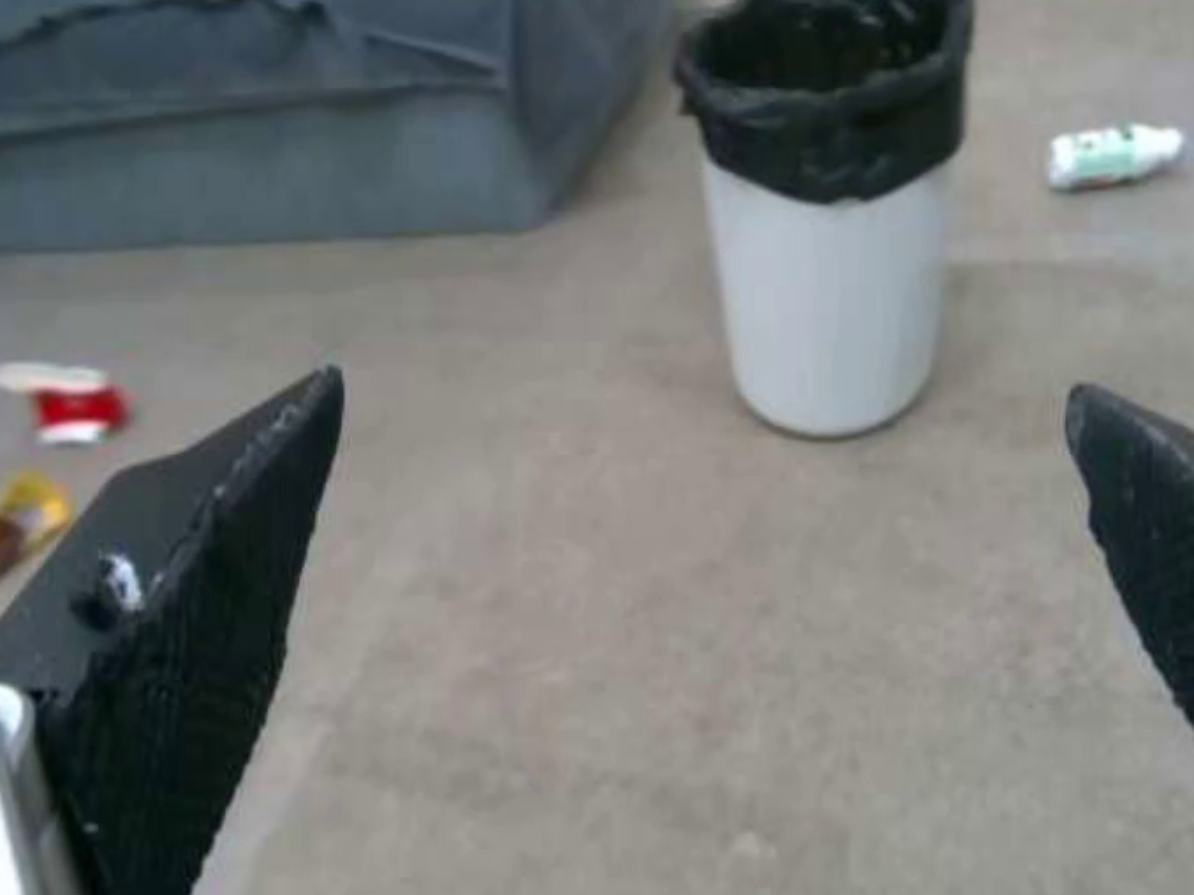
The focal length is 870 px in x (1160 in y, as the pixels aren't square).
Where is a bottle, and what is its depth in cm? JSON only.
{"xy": [1126, 154], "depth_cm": 98.3}
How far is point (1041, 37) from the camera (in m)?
1.343
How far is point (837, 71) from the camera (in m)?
0.830
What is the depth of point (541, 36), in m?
1.085
